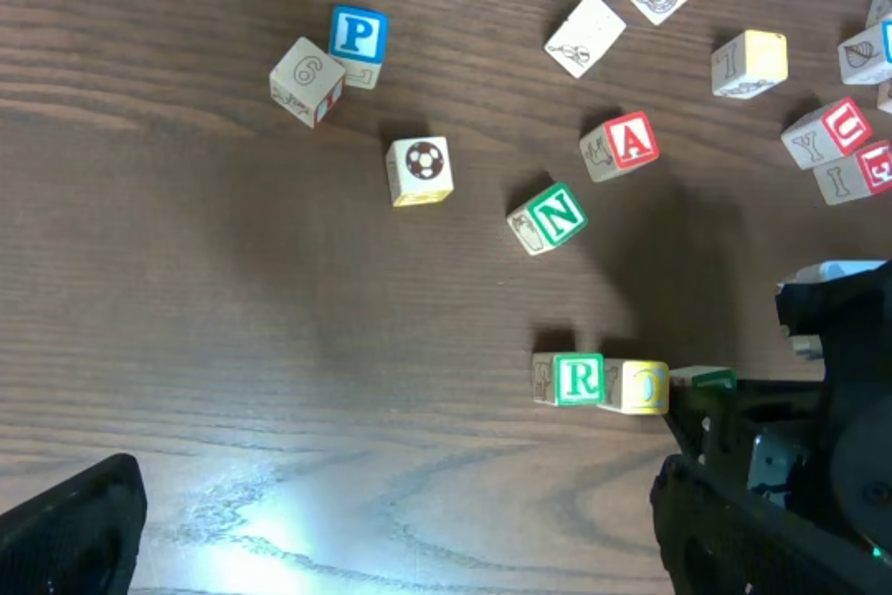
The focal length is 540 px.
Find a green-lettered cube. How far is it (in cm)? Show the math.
Pixel: (545, 222)
Edges: (519, 240), (576, 202)
Apparent span = sqrt((576 - 519)**2 + (240 - 202)**2) = 69 px
Real span ~ 4.0 cm
Distance from the camera = focal length * real span / apparent span = 540 * 4.0 / 69 = 31.3 cm
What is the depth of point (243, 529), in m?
0.295
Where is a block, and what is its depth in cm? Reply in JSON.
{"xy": [750, 63], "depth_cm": 33.5}
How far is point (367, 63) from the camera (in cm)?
29.7
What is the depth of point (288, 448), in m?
0.302
